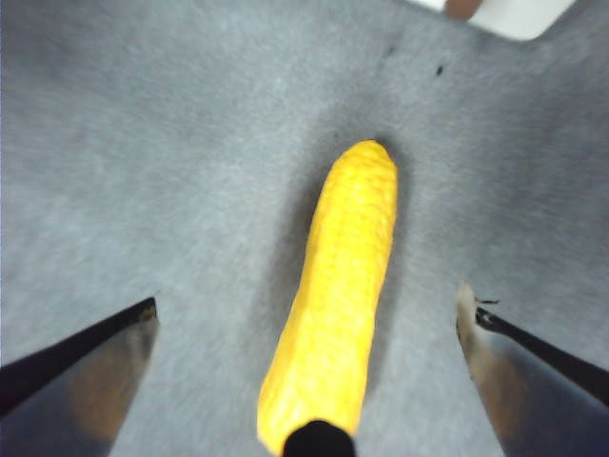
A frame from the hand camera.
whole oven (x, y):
not visible
